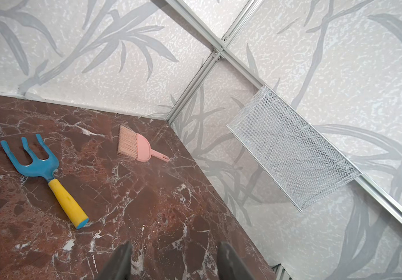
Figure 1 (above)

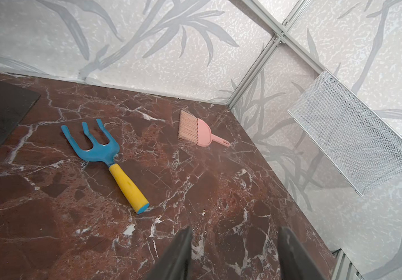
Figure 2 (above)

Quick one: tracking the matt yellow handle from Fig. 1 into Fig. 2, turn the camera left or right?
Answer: right
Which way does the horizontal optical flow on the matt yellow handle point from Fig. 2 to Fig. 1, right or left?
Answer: left
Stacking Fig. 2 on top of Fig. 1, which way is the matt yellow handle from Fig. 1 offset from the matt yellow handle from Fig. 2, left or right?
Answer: left
